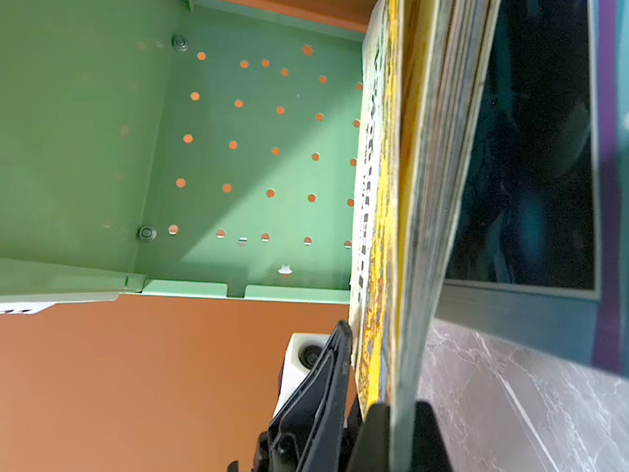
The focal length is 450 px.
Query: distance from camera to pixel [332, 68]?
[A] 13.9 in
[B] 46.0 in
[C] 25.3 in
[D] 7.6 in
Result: [A]
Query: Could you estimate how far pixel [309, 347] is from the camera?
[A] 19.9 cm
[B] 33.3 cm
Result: [B]
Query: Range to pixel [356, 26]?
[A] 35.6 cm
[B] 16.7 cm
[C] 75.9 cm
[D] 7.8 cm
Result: [A]
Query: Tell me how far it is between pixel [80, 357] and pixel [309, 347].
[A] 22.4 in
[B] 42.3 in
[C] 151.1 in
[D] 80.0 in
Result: [A]
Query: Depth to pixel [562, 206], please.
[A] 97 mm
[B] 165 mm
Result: [A]
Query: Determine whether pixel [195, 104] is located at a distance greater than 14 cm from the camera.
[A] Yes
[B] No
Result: [A]
